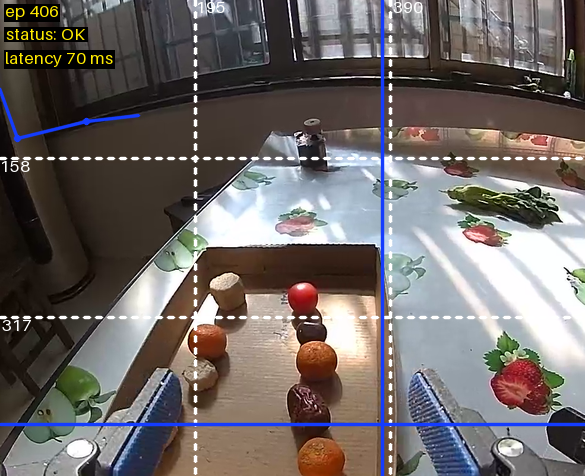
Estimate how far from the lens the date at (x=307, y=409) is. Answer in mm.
229mm
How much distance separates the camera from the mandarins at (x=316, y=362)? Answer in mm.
269mm
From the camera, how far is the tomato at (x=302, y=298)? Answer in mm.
341mm
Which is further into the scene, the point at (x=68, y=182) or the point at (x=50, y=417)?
The point at (x=68, y=182)
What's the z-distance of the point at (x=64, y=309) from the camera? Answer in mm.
1623mm
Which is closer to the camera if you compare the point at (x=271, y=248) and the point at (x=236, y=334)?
The point at (x=236, y=334)
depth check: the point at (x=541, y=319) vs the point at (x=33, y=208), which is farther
The point at (x=33, y=208)
